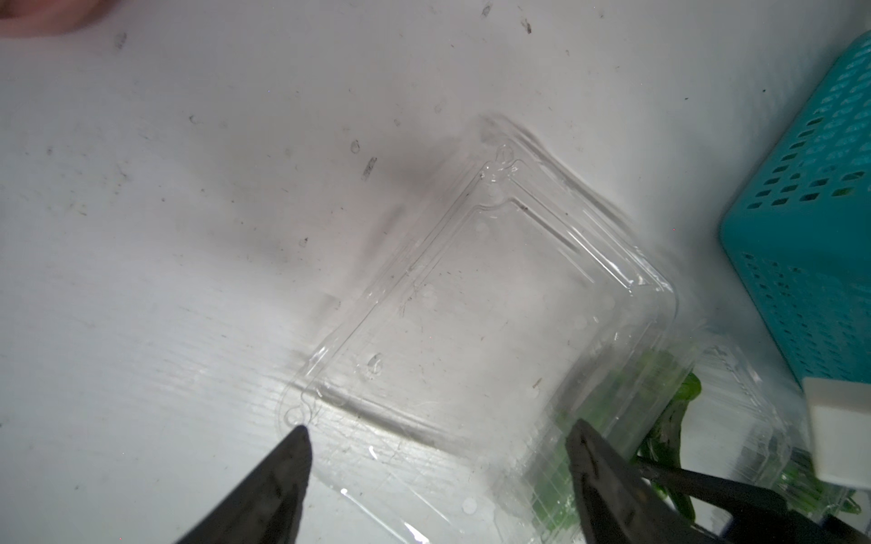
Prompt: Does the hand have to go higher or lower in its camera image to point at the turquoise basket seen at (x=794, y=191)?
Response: up

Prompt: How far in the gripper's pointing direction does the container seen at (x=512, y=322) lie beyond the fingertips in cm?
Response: 8.5

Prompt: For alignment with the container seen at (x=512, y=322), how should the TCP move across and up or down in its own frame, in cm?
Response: right by 4.7, down by 2.1

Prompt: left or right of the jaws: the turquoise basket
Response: right

